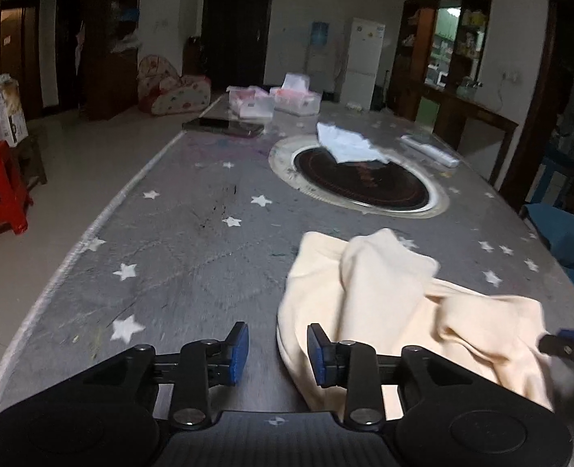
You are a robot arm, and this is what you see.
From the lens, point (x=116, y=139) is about 236.9 centimetres away.
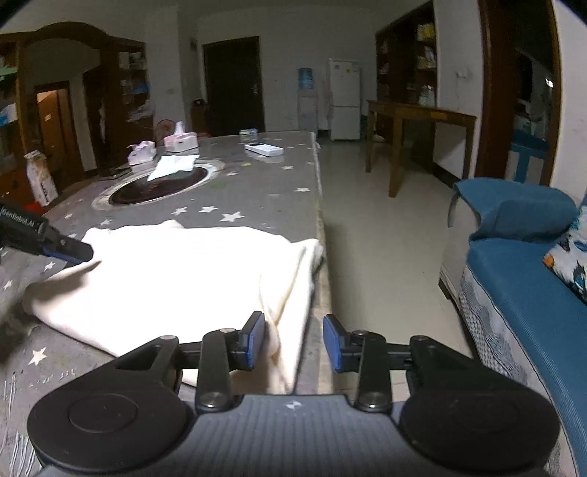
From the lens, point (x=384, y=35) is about 318.2 centimetres away.
